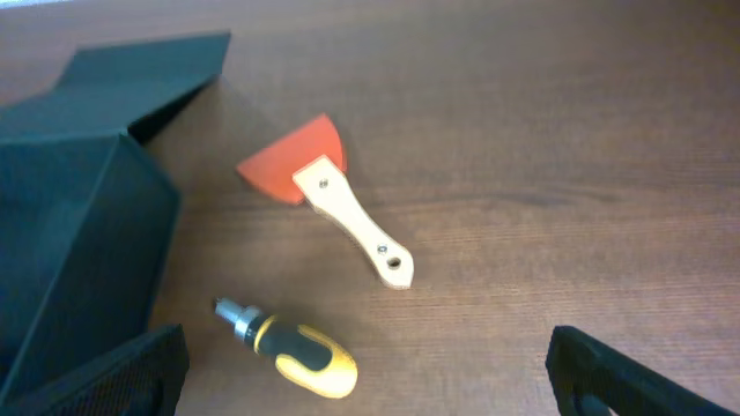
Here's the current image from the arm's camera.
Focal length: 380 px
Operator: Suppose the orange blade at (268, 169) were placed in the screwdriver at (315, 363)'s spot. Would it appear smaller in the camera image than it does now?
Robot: no
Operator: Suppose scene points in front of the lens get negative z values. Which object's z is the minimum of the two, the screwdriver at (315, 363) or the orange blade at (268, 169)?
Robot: the orange blade
